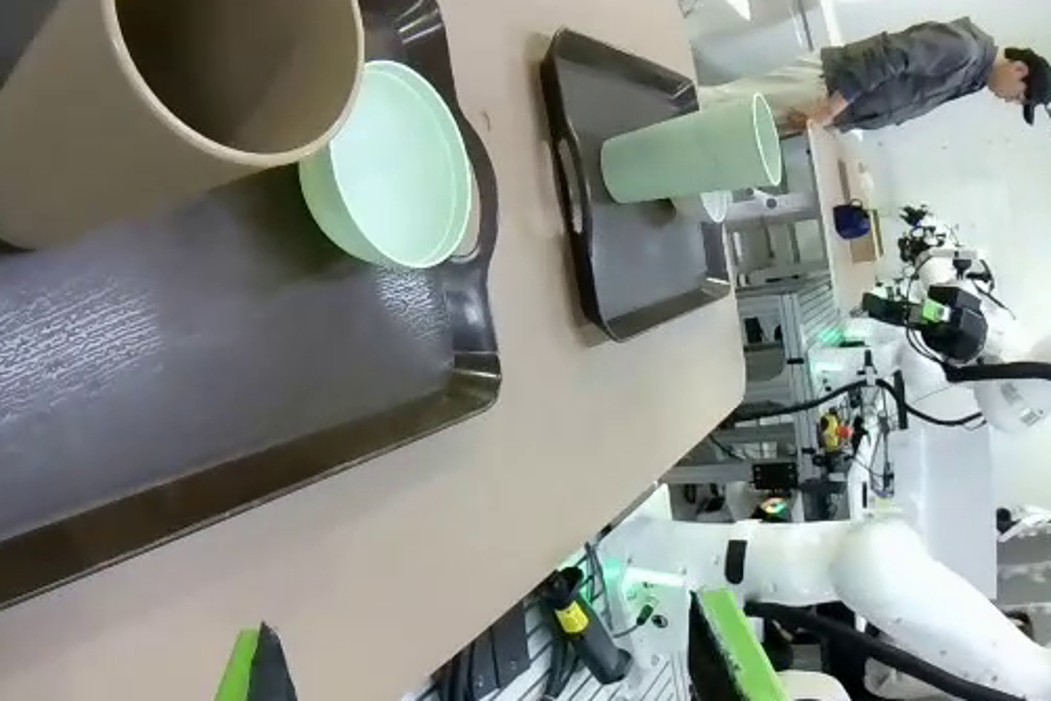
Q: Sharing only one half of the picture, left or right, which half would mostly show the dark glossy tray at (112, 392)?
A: left
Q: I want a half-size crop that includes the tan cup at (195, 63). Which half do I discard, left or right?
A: right
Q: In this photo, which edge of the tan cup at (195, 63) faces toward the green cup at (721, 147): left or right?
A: right
